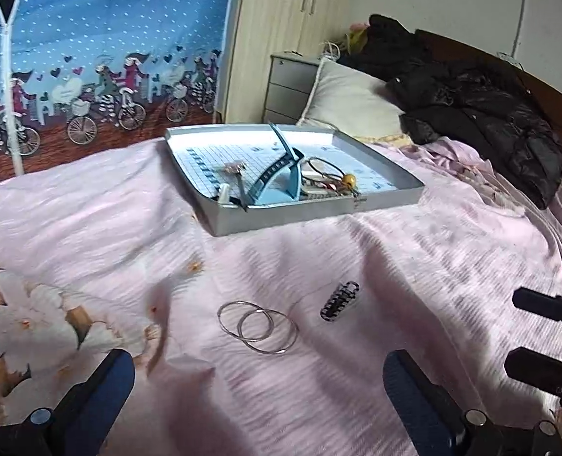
The surface at (x=63, y=78) is at a depth of 61.9 cm.
As far as I can tell, the shallow grey tray at (x=377, y=201) is 39.7 cm from the camera.
The z-distance from the camera to the black-and-white hair clip at (x=339, y=302) is 25.3 cm.
From the camera's viewpoint, the farther of the light blue headband at (x=279, y=171) and the pink bedspread at (x=304, y=451) is the light blue headband.
Looking through the camera, the yellow bead at (x=350, y=178) is about 34.9 cm away.
The range from the camera to the surface at (x=306, y=310) is 23.9 cm.
The surface at (x=432, y=366) is at a depth of 19.9 cm.
The depth of the surface at (x=439, y=106) is 79.6 cm.
